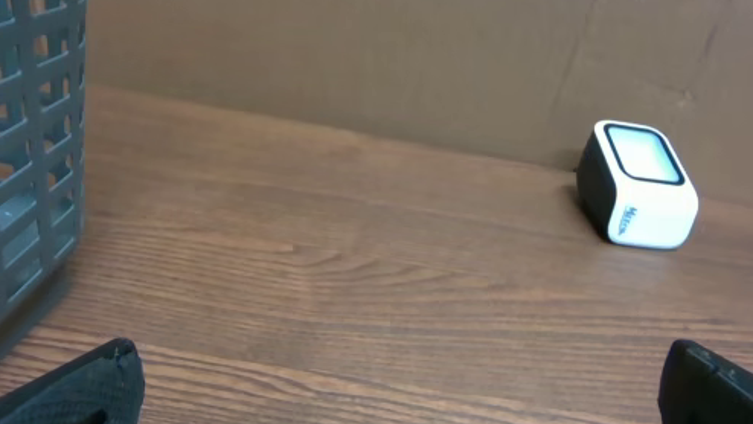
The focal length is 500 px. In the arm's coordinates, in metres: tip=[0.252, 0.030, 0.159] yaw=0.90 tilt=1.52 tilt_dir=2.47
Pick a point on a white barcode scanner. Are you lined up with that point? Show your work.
White barcode scanner: at (636, 189)
Where the gripper would land if lowered straight down: below the picture
Offset right in the picture: about 0.257 m
Offset up in the picture: about 0.352 m
Picture right, in the arm's axes = (cos(yaw), sin(yaw)) = (cos(0.90), sin(0.90)) = (0.622, 0.783)
Picture up, in the arm's axes = (-sin(yaw), cos(yaw)) = (-0.783, 0.622)
Move = offset right * picture right + offset up * picture up = 0.257 * (0.622, 0.783) + 0.352 * (-0.783, 0.622) = (-0.116, 0.420) m
New position = tip + move = (0.252, 0.030) + (-0.116, 0.420) = (0.136, 0.450) m
Length of the move = sqrt((-0.116)^2 + 0.420^2) = 0.436 m
Lined up (within 0.02 m)? 0.436 >= 0.02, so no
